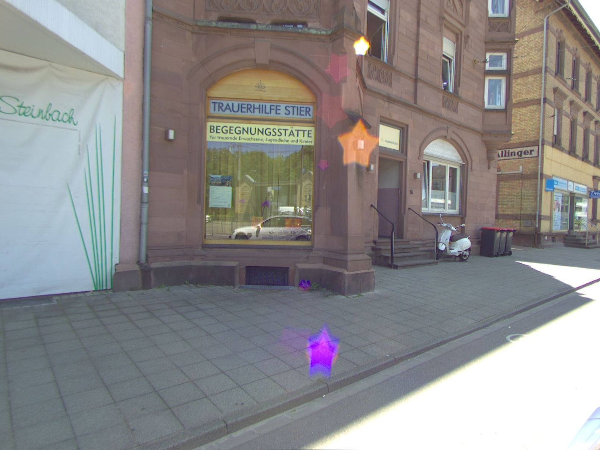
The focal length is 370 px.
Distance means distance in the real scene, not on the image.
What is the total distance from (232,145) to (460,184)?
9.46 m

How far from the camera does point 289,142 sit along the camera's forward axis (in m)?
7.24

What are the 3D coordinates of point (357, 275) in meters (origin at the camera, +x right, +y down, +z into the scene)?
(1.01, 0.86, 6.54)

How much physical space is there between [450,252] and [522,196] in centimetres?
1146

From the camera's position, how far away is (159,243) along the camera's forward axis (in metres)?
6.56

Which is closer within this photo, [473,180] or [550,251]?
[473,180]

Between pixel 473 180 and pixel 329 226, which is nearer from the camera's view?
pixel 329 226

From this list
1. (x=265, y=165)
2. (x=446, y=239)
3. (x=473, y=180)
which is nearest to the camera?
(x=265, y=165)

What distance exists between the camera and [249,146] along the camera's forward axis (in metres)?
7.56

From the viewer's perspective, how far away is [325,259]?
6.89 m

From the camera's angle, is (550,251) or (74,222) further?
(550,251)

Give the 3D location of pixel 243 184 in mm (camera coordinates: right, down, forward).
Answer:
(-1150, -792, 7632)

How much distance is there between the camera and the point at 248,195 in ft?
24.9

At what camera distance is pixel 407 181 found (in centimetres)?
1103

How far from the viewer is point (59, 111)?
18.2 ft

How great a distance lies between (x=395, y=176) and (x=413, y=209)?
3.60ft

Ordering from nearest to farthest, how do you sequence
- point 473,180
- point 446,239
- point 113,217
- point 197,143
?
1. point 113,217
2. point 197,143
3. point 446,239
4. point 473,180

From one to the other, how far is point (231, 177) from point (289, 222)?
1406mm

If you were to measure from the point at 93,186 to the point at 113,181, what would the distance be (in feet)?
1.01

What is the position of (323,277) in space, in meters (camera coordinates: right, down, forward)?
(0.44, 0.92, 6.79)

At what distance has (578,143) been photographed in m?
22.3

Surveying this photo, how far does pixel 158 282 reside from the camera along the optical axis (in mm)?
6339

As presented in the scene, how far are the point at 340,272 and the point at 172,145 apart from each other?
12.0 feet
